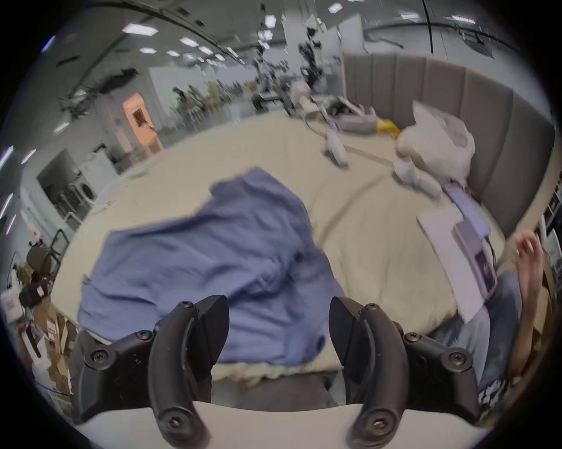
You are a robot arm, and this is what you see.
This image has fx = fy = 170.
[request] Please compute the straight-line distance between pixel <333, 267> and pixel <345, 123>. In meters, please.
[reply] approx. 0.515 meters
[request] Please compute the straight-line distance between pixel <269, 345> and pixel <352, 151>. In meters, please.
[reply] approx. 0.497 meters
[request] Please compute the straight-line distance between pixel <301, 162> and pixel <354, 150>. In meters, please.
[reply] approx. 0.171 meters
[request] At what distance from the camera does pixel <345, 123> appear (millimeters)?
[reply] approx. 486 millimeters
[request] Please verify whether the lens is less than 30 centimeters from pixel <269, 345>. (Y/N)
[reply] Y
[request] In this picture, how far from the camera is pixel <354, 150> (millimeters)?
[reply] approx. 430 millimeters
